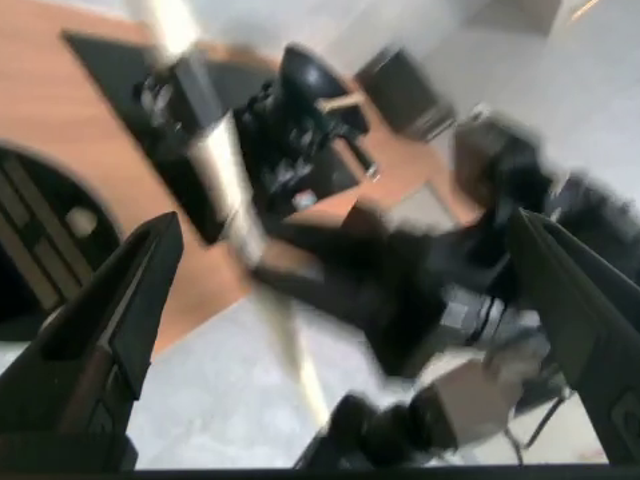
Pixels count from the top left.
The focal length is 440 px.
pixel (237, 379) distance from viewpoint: 163.7 centimeters.
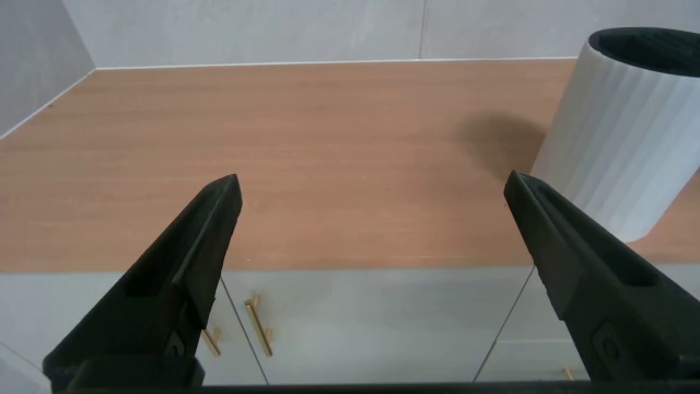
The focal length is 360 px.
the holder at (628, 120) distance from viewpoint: 31.7 centimeters.
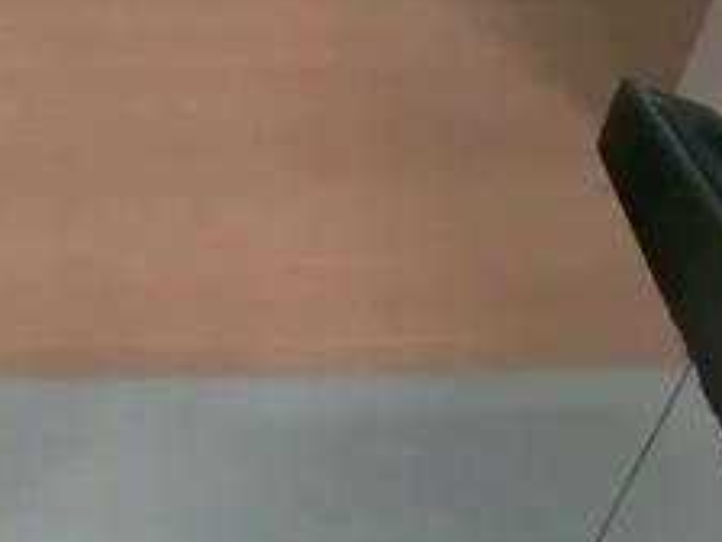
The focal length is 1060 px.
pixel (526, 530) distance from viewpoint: 57.1 centimeters.
